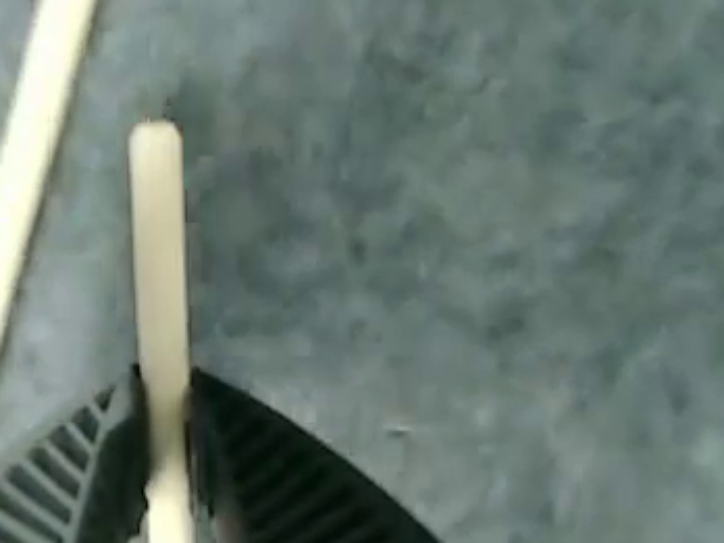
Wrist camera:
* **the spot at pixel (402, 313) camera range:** 6 inches
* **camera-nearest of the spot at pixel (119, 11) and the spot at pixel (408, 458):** the spot at pixel (119, 11)
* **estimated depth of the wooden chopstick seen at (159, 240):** 5 inches
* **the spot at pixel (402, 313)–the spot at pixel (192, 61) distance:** 2 inches
